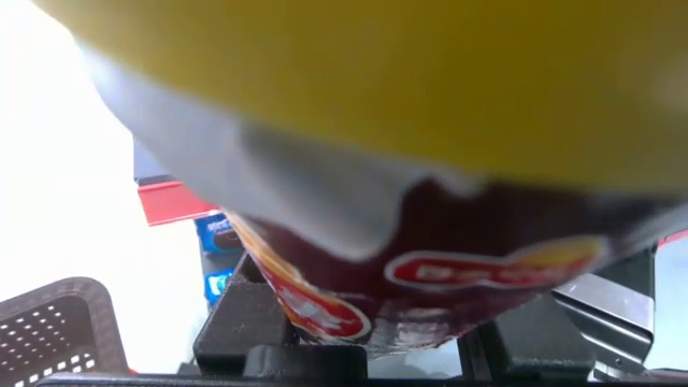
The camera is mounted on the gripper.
Input: Could you estimate how far the surface at <172, 191> is from the camera?
Output: 32.1 cm.
Input: Could you estimate how far the surface at <100, 311> is from the camera?
Output: 30.2 cm.
Input: Could you estimate how far the surface at <191, 203> is from the camera?
Output: 33.1 cm.
